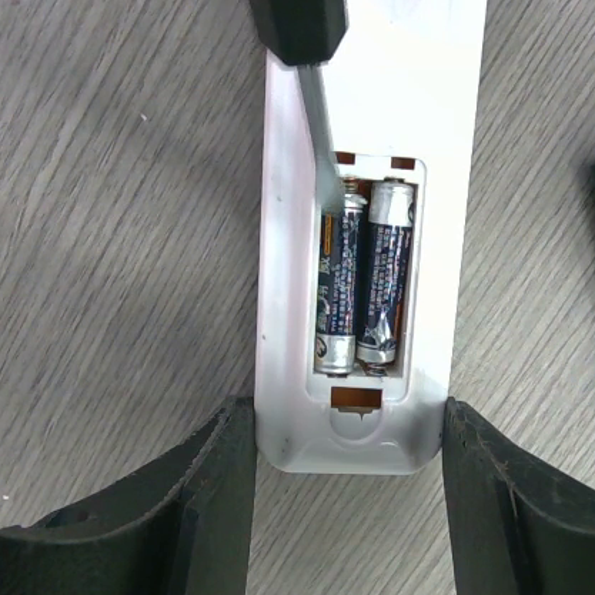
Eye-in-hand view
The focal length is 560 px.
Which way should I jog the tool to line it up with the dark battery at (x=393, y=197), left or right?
Right

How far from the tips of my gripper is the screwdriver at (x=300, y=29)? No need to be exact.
About 10 cm

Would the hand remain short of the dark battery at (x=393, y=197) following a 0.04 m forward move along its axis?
No

